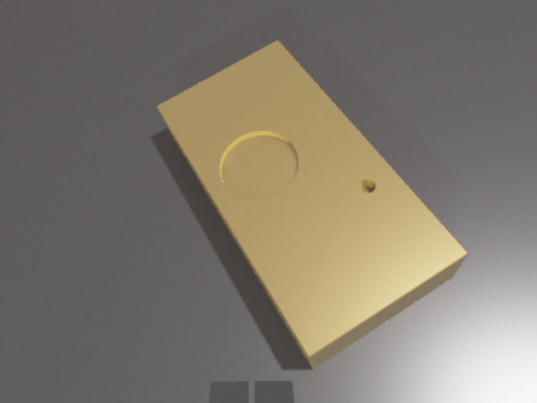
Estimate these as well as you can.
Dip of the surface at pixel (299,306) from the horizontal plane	0 degrees
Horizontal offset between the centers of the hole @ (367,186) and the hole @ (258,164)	59 mm
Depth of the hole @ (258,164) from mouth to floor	5 mm
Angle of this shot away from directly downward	27 degrees
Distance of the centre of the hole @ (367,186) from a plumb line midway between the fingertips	114 mm
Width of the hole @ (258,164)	44 mm
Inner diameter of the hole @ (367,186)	8 mm
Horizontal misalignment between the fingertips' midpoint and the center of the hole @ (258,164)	126 mm
